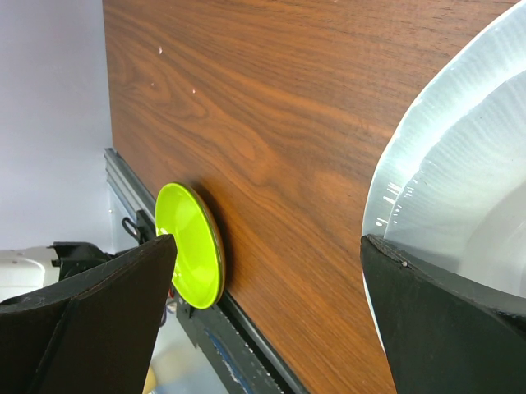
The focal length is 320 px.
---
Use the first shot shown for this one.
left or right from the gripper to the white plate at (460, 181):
Right
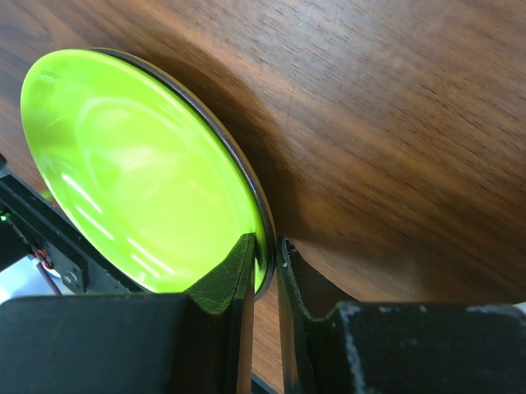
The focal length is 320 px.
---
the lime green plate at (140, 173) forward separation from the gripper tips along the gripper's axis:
4.3 centimeters
